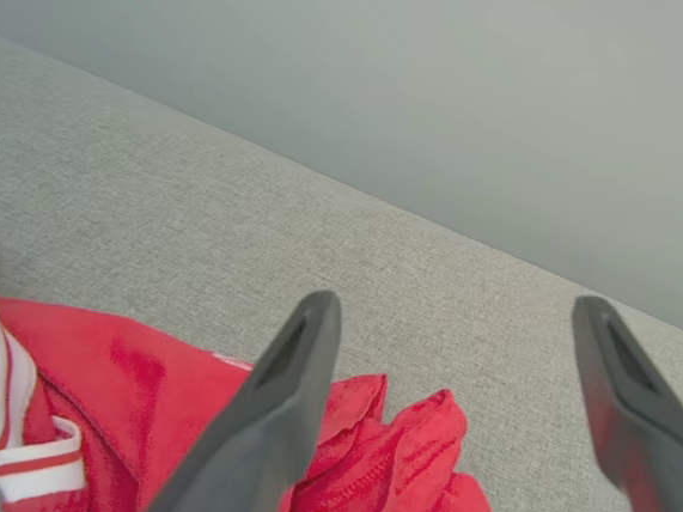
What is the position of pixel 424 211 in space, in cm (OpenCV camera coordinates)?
(9.2, -4.9, 64.5)

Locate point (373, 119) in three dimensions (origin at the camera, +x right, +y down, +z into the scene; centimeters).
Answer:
(3.4, -14.0, 60.6)

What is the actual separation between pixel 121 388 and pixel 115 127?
24.3 cm

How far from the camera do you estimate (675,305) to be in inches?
22.06

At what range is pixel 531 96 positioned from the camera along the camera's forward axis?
1.656ft

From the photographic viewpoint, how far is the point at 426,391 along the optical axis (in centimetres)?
30.9

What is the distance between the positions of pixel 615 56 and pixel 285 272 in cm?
31.9

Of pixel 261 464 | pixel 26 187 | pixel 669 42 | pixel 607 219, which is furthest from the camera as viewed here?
pixel 607 219

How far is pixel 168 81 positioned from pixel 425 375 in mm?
547

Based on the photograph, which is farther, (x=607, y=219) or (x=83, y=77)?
(x=607, y=219)

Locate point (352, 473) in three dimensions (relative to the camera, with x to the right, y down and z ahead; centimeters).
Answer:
(0.5, 8.4, 23.0)

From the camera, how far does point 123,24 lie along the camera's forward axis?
0.705 m

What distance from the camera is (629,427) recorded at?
0.074m

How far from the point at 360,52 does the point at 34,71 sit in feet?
0.883

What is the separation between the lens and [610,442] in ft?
0.259

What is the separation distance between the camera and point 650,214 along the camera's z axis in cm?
51.6

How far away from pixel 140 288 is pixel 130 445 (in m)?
0.113

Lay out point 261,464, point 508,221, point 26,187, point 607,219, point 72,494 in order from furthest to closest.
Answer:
point 508,221 → point 607,219 → point 26,187 → point 72,494 → point 261,464

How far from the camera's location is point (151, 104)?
19.15 inches

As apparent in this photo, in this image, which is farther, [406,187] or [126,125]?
[406,187]

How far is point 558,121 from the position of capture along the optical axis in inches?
19.92
